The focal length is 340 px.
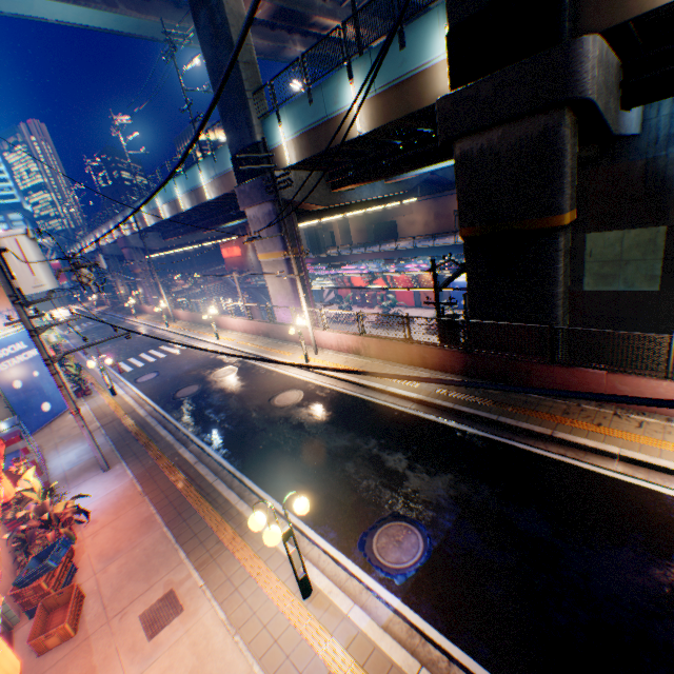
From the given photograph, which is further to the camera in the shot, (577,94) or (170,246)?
(170,246)

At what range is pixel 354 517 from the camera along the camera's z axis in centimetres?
794

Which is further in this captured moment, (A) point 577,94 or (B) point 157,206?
(B) point 157,206

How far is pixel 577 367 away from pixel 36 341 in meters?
15.6

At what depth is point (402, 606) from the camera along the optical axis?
600 cm

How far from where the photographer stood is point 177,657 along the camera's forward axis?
577 centimetres

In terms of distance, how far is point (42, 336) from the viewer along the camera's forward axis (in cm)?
1672

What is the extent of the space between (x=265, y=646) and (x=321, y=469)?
4.33 m

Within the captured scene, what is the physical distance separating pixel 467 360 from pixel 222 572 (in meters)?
9.55

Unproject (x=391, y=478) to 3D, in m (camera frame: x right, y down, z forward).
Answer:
(1.42, 3.71, 8.83)

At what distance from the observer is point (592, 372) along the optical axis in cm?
937

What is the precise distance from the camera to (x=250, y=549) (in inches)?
293

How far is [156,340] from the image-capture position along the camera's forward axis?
28219 millimetres

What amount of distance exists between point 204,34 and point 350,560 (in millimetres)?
24144

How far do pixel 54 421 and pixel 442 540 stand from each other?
18.3 metres

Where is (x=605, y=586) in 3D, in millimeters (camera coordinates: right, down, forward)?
(4502, 4183, 5660)

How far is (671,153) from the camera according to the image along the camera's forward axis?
14.3 m

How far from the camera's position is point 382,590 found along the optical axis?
6312mm

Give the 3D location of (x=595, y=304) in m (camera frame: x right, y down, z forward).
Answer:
(13.94, -1.73, 18.17)

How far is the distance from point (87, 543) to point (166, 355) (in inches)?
648

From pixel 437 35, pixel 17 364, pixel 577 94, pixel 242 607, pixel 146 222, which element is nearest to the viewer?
pixel 242 607

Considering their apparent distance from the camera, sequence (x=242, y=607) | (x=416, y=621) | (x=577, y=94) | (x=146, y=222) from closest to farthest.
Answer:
1. (x=416, y=621)
2. (x=242, y=607)
3. (x=577, y=94)
4. (x=146, y=222)

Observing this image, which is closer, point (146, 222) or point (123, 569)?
point (123, 569)
